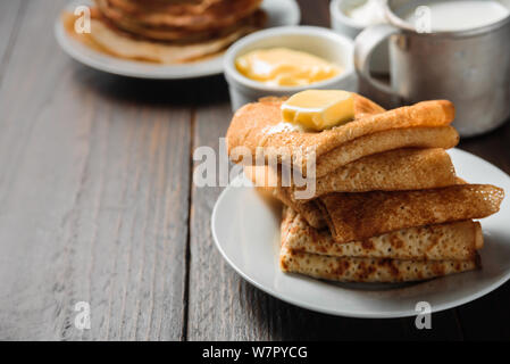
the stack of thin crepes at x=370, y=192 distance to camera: 501 millimetres
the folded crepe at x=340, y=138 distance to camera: 486 millimetres
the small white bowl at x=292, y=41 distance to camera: 704 millimetres
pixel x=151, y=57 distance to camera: 743 millimetres
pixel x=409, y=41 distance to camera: 602 millimetres
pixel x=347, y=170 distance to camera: 492 millimetres
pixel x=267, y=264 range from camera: 507 millimetres
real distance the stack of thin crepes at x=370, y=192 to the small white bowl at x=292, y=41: 231 millimetres
